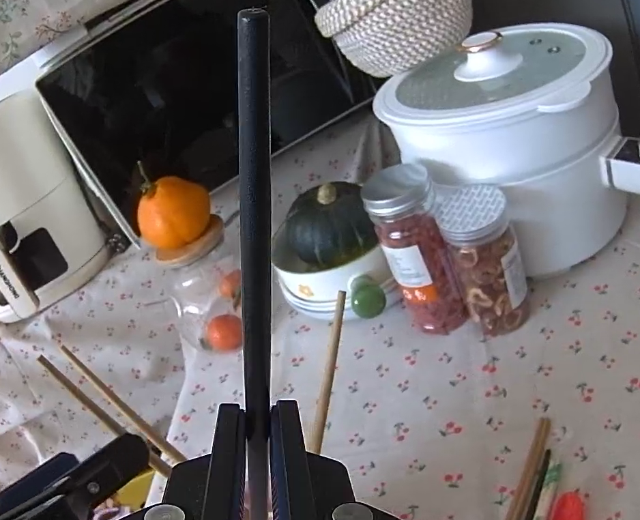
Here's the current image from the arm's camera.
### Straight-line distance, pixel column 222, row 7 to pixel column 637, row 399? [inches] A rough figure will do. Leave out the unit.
23

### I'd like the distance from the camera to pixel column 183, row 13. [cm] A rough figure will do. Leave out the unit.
54

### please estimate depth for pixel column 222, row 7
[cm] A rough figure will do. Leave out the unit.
56

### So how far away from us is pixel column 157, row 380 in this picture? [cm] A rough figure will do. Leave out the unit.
72

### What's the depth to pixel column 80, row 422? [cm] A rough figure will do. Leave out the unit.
69

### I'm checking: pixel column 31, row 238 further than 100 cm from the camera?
no

